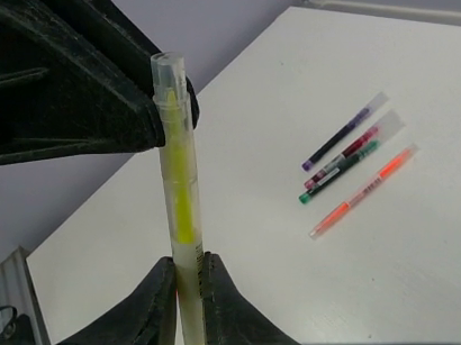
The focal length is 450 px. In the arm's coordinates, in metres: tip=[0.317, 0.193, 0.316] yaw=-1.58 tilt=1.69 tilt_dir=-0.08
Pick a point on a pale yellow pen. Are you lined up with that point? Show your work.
Pale yellow pen: pixel (180, 187)
Where the gripper would land if it went straight down: below the picture
Gap right in the picture: about 0.016 m
Gap up in the picture: about -0.003 m
Picture right, in the arm's axes = (cos(yaw), sin(yaw)) = (cos(-1.58), sin(-1.58)) = (-0.009, -1.000)
Picture up, in the arm's axes = (-sin(yaw), cos(yaw)) = (1.000, -0.009)
Move = gap right * picture right + gap up * picture up = 0.016 * (-0.009, -1.000) + (-0.003) * (1.000, -0.009) = (-0.003, -0.016) m
Target = tip + move = (0.317, 0.193) + (-0.003, -0.016) = (0.314, 0.177) m
Length of the move = sqrt((-0.003)^2 + (-0.016)^2) = 0.016 m
Lined up (within 0.02 m)? 0.016 < 0.02, so yes
